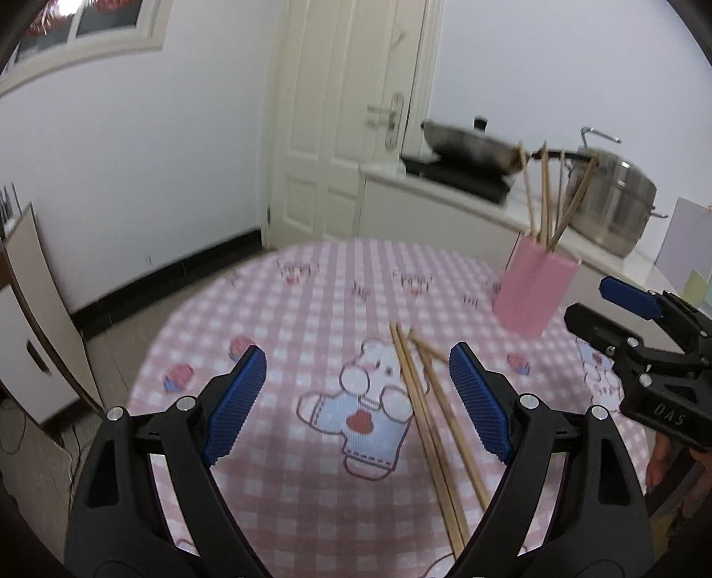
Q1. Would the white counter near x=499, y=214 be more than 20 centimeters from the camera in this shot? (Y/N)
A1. Y

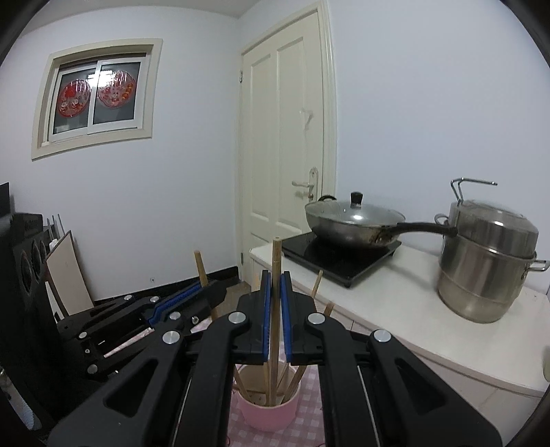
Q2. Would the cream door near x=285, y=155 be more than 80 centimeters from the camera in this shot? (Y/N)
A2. Y

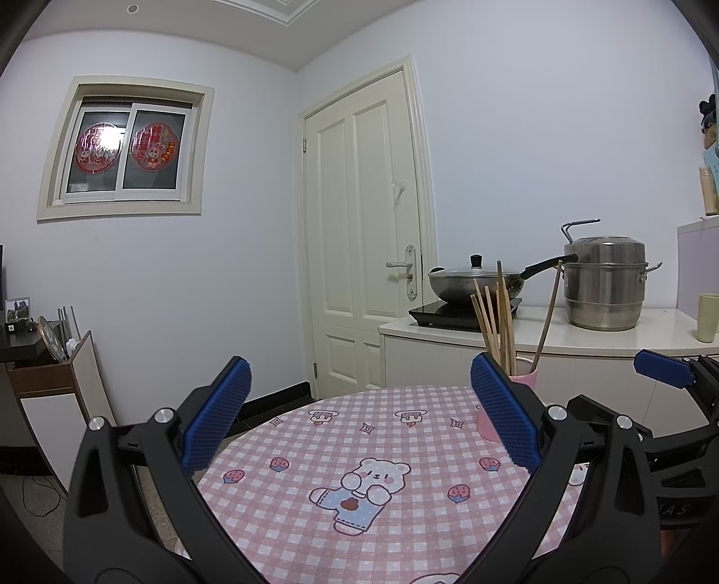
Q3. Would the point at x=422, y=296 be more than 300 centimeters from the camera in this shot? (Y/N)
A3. N

